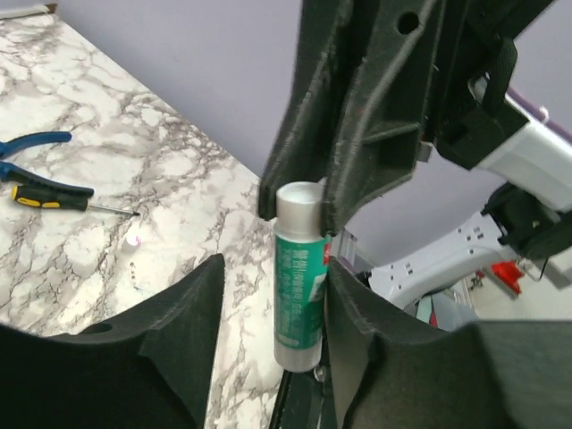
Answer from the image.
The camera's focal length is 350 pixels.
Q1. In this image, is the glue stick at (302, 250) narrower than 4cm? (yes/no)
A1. yes

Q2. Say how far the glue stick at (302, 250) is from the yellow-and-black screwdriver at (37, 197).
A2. roughly 455mm

